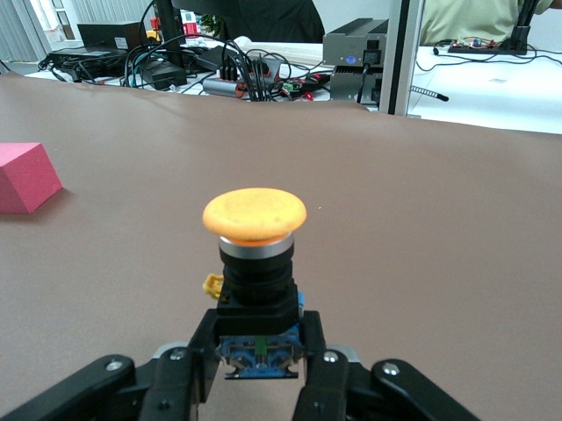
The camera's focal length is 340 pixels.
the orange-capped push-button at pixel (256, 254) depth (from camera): 11.9 cm
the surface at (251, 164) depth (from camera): 44.3 cm
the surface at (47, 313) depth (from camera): 25.8 cm
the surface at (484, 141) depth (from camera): 45.7 cm
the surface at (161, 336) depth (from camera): 23.6 cm
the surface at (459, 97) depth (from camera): 65.3 cm
